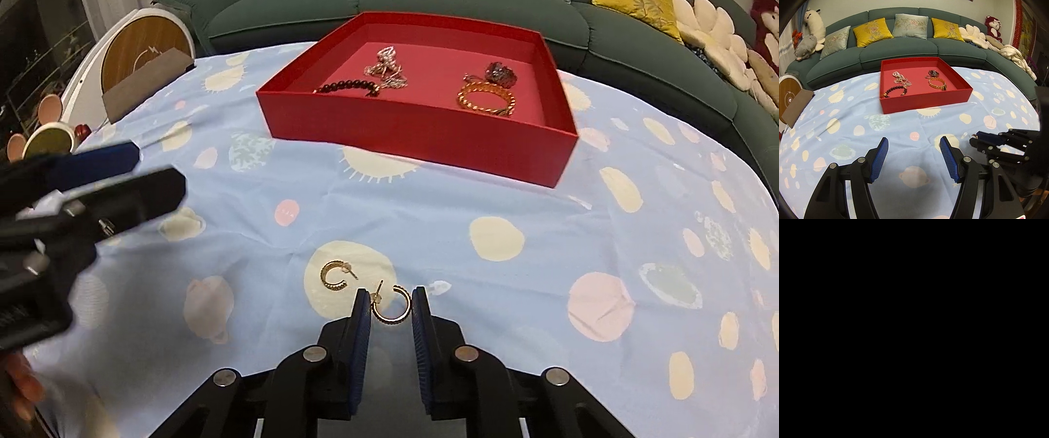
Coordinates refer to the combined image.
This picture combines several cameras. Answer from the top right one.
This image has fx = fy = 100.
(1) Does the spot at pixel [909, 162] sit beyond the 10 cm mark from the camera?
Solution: yes
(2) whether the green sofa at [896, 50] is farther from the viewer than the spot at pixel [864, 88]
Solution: yes
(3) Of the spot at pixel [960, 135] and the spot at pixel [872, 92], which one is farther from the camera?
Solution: spot at pixel [872, 92]
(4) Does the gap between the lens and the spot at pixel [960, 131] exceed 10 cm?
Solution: yes
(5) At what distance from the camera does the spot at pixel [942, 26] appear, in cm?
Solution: 96.9
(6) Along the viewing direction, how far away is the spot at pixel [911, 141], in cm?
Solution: 20.2
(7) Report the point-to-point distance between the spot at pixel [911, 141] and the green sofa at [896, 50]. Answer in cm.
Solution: 82.3
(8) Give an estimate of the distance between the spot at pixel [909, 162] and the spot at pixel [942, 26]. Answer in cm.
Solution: 148.8
